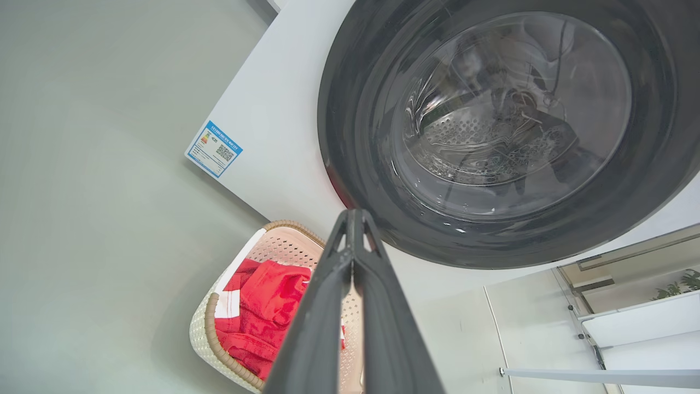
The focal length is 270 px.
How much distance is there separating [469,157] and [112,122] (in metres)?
0.655

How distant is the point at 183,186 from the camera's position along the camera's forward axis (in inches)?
21.11

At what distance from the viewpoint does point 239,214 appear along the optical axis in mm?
601

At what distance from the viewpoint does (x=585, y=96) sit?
317mm

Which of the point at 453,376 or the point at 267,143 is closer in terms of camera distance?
the point at 267,143

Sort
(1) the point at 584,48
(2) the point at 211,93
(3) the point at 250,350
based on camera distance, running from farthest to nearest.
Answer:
1. (2) the point at 211,93
2. (3) the point at 250,350
3. (1) the point at 584,48

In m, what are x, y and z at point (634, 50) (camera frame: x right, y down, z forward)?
(0.293, -0.166, 0.253)

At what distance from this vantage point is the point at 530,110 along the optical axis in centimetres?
36.6

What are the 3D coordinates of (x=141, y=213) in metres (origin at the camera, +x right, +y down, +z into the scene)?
(-0.372, 0.006, 0.457)

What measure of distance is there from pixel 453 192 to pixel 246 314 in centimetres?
41.4

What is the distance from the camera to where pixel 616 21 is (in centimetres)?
24.3

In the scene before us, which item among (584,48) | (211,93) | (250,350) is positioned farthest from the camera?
(211,93)

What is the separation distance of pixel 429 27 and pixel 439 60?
45 mm

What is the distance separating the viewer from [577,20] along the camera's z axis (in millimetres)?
255

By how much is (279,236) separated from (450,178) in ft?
1.045

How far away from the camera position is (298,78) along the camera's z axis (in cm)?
36.5

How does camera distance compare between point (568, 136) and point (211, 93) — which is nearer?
point (568, 136)

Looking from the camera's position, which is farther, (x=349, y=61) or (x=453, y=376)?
(x=453, y=376)

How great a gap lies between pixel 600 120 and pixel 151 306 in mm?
696

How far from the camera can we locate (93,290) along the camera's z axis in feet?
1.198

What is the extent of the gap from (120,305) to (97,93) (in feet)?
1.320

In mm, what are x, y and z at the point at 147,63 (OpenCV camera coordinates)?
(-470, -338, 585)

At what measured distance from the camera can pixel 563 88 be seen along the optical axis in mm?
326
